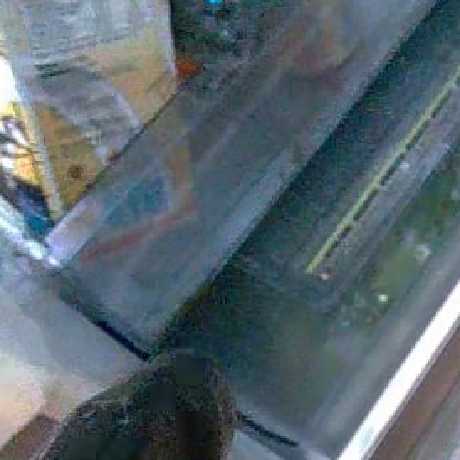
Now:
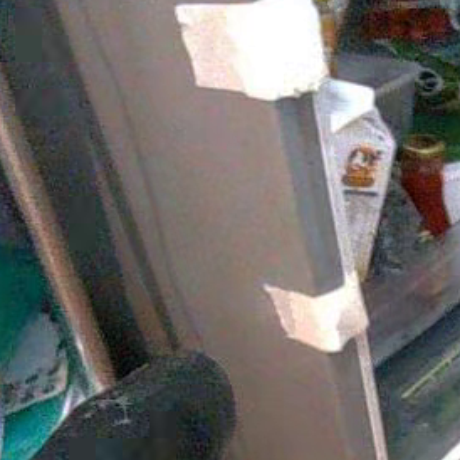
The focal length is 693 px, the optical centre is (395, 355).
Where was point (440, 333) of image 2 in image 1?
[357, 133]
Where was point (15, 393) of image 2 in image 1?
out of view
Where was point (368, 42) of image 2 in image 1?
out of view
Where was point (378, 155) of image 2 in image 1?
out of view
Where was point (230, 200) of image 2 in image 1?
out of view
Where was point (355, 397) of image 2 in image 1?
out of view
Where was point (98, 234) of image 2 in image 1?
out of view
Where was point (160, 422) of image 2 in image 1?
on the gripper
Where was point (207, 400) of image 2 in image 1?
on the gripper
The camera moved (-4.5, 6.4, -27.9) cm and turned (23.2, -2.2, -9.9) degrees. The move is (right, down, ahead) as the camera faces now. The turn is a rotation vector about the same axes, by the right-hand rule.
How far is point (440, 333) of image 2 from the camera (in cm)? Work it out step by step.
Same point in image 1: (357, 133)
Lens distortion: small
With the camera's turn undone = (357, 133) rotated by (-23.2, 2.2, 9.9) degrees = (398, 419)
Shift in y = 419 - 333 = 86 px
Pixels from centre = 419 - 355 = 64 px
Depth = (focal length · move down - pixels from centre · move ahead) / shift = (693 · 6.4 - 64 · (-27.9)) / 86 = (4435.2 - (-1785.6)) / 86 = 6220.8 / 86 = 72.3 cm
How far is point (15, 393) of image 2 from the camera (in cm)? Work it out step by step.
Same point in image 1: out of view, so can't triangulate
Depth by eye ≈ 53.8 cm
